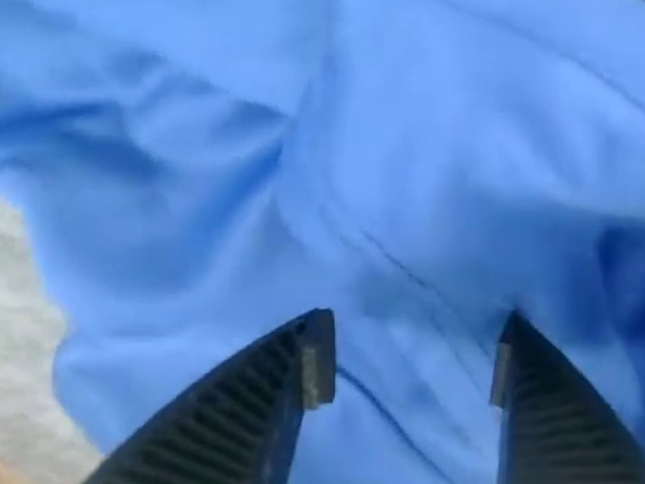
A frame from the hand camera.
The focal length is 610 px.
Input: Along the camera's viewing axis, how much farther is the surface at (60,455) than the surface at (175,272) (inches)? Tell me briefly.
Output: 3.0 inches behind.
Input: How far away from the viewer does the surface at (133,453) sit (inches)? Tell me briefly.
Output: Looks like 3.6 inches.
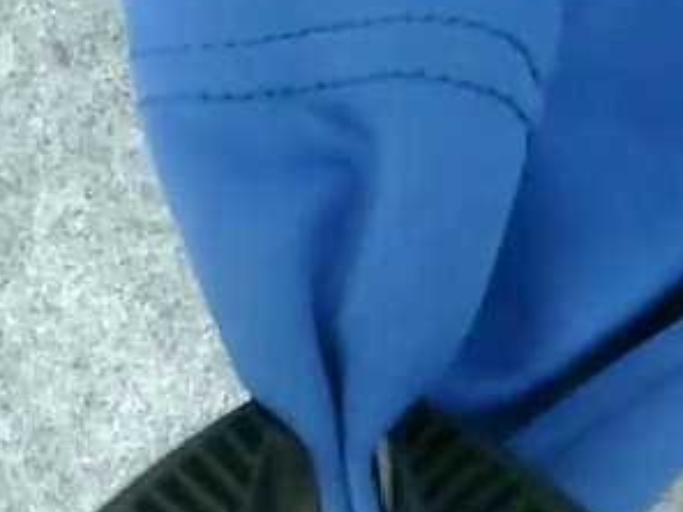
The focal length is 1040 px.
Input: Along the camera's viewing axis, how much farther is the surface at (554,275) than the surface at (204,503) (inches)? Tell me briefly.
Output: 2.0 inches behind.
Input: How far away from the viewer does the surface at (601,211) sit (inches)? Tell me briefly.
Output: Looks like 6.3 inches.
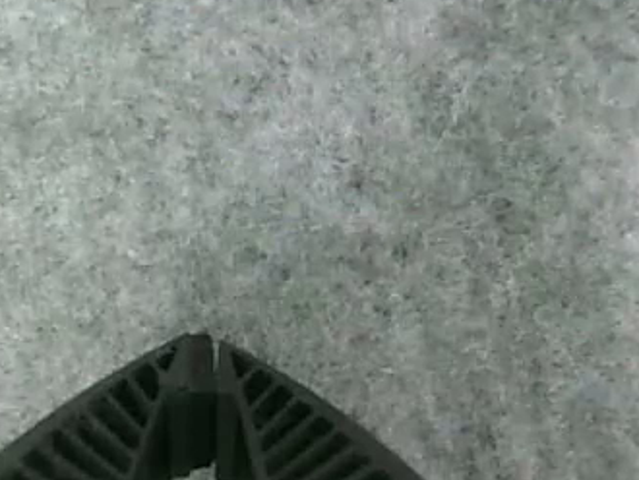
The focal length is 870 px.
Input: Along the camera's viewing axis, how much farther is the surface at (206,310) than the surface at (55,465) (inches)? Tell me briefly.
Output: 1.5 inches behind.
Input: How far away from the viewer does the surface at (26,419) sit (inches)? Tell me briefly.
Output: Looks like 5.3 inches.
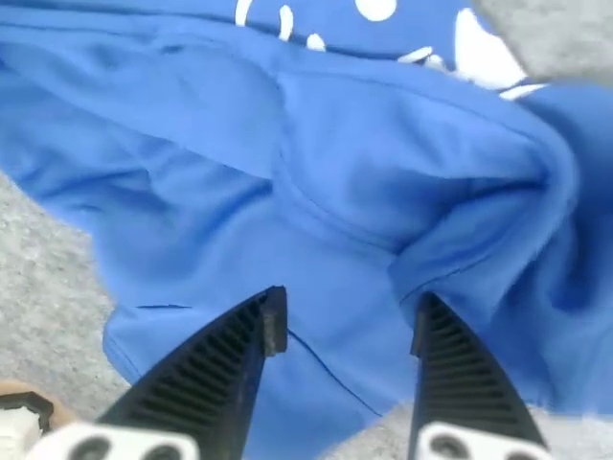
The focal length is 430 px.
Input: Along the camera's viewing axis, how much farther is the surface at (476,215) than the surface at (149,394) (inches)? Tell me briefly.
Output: 1.8 inches behind.
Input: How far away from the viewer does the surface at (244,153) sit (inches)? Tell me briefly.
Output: Looks like 5.5 inches.
